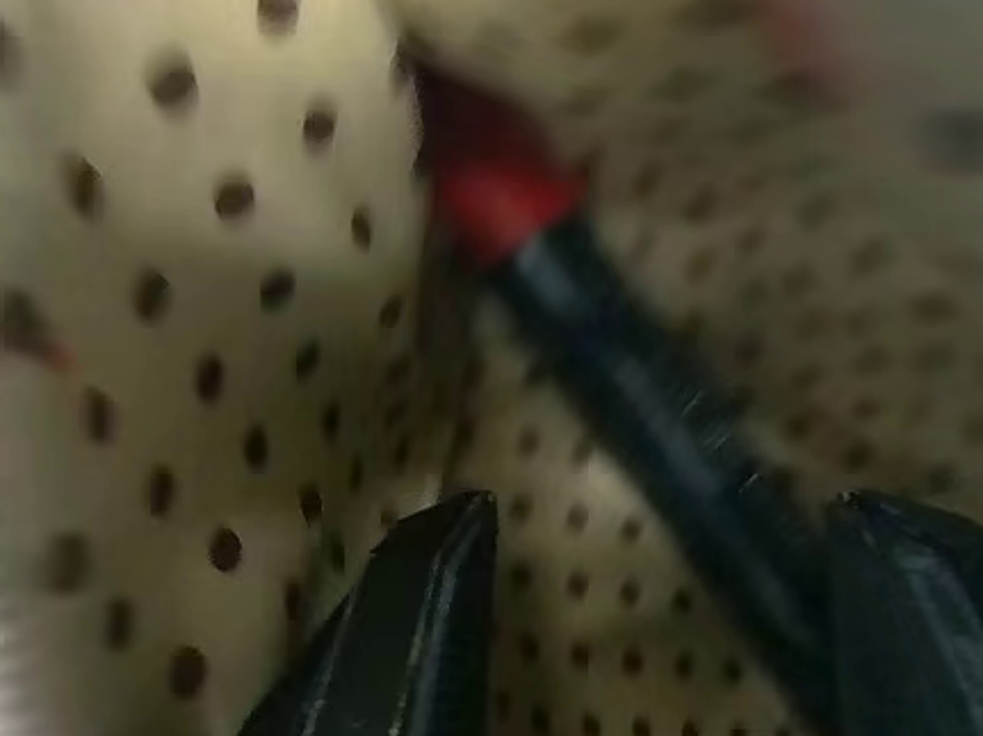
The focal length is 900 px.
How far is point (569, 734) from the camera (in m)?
0.120
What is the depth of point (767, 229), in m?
0.113
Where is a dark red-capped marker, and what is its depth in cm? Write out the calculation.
Pixel: (509, 203)
Edge pixels: (595, 428), (690, 357)
Span in pixels = sqrt((690 - 595)^2 + (428 - 357)^2) = 119 px
Real span ≈ 1.5 cm
Depth = focal length * real span / span in pixels = 900 * 1.5 / 119 = 11.3 cm
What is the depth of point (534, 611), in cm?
12.4
